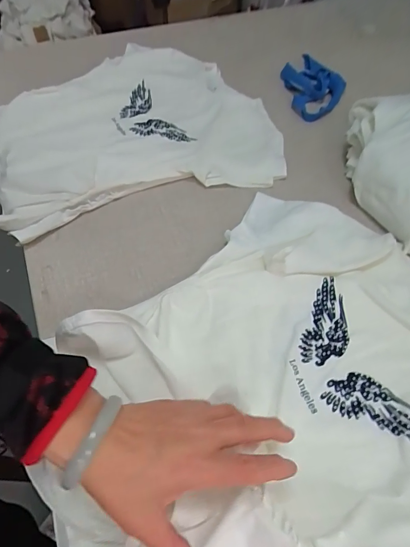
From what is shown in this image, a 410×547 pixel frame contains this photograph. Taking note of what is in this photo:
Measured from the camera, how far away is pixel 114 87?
704 millimetres

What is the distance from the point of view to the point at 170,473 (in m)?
0.241

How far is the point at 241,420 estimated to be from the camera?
0.912ft

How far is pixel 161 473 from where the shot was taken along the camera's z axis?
23.9cm

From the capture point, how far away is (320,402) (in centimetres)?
36.6

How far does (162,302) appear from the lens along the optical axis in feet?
1.336

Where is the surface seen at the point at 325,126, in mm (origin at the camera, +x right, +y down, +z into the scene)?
(217, -265, 638)

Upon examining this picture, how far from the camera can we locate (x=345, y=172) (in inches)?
22.29

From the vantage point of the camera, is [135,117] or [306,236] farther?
[135,117]

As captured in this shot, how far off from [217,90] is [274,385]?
0.548 m

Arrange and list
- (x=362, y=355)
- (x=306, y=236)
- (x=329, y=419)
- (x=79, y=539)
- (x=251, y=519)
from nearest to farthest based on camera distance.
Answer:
(x=251, y=519) < (x=79, y=539) < (x=329, y=419) < (x=362, y=355) < (x=306, y=236)

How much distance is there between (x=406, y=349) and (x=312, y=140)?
1.260 ft

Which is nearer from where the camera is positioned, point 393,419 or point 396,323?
point 393,419

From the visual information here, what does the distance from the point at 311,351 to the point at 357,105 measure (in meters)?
0.392

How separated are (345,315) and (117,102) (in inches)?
21.78

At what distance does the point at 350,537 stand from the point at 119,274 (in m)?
0.348

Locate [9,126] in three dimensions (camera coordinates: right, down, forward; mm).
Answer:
(-355, -267, 642)

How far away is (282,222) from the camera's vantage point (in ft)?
1.626

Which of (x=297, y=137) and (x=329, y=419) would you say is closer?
(x=329, y=419)

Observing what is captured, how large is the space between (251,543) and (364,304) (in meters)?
0.282

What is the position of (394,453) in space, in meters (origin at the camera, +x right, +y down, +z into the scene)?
(0.180, 0.172, 0.338)

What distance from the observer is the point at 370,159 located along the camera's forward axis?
484 millimetres

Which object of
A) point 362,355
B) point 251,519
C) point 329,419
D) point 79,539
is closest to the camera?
point 251,519
